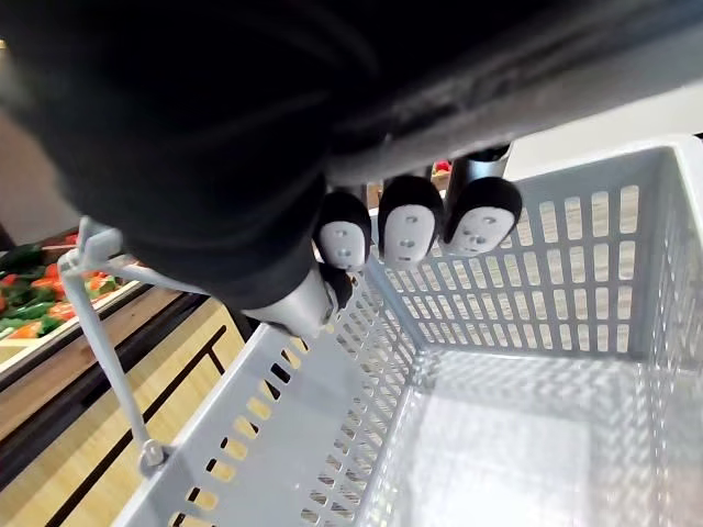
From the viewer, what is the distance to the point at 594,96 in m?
0.05

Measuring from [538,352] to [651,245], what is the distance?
5.67 inches

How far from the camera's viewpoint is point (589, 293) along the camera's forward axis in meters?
0.25

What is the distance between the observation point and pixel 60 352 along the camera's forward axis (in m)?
0.45

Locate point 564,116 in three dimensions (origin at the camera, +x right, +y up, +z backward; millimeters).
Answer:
(37, 27, -56)

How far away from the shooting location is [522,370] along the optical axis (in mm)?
313

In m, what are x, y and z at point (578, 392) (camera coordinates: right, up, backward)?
(0.197, -0.098, -0.278)

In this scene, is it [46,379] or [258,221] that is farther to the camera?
[46,379]

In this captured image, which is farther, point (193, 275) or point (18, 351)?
point (18, 351)

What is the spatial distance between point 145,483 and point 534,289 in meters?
0.29

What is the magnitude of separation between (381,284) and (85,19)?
12.32 inches

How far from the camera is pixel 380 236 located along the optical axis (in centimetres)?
10.3

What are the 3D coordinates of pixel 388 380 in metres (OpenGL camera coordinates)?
(0.045, -0.107, -0.336)

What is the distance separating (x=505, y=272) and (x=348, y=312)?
0.449ft

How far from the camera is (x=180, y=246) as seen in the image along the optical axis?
0.06 metres

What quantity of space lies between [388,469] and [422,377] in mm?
96

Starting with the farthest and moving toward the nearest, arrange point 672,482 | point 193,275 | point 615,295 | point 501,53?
point 615,295 → point 672,482 → point 193,275 → point 501,53

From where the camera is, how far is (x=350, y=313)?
12.14 inches

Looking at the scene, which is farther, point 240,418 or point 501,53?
point 240,418

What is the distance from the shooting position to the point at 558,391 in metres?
0.29

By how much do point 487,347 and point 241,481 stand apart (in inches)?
10.01

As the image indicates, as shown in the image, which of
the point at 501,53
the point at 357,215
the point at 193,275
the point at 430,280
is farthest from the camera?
the point at 430,280

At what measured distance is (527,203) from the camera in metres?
0.22
